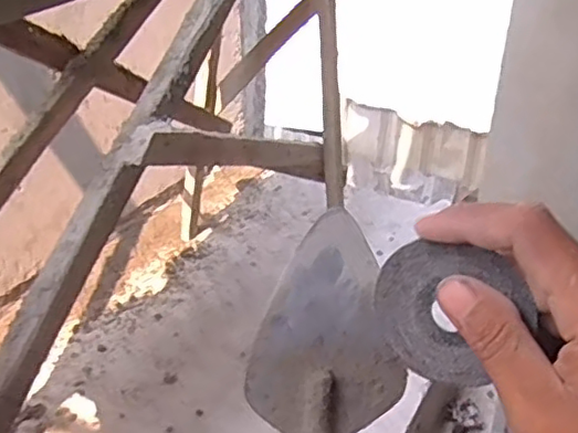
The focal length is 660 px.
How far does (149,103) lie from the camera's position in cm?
102.6

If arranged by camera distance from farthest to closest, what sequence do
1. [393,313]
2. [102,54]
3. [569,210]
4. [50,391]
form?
1. [569,210]
2. [50,391]
3. [102,54]
4. [393,313]

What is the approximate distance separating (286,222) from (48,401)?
0.916m

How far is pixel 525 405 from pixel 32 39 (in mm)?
1073

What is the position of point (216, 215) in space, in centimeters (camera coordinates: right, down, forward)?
(-23.8, -0.2, 217.7)

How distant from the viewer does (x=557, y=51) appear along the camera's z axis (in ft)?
5.538

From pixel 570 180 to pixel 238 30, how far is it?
1130mm

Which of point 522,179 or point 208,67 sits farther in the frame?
point 522,179

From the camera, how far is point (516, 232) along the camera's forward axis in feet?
0.776

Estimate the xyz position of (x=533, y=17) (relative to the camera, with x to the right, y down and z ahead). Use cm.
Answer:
(62.7, -51.2, 168.6)

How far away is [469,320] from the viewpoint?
25.9 centimetres

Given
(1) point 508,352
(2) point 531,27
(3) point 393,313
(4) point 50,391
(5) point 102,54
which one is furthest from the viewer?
(2) point 531,27

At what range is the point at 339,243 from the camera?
30.7 cm

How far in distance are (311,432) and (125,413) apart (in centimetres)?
130.7

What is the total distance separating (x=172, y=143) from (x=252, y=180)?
4.479 ft

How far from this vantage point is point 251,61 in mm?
1777

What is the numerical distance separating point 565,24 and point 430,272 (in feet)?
5.229

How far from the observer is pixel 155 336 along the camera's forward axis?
66.57 inches

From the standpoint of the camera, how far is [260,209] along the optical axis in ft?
7.249

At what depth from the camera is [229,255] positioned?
6.495 feet

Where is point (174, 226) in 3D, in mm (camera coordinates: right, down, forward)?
(-360, 33, 2087)

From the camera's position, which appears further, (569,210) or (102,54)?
(569,210)

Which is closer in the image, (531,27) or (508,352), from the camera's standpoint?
(508,352)
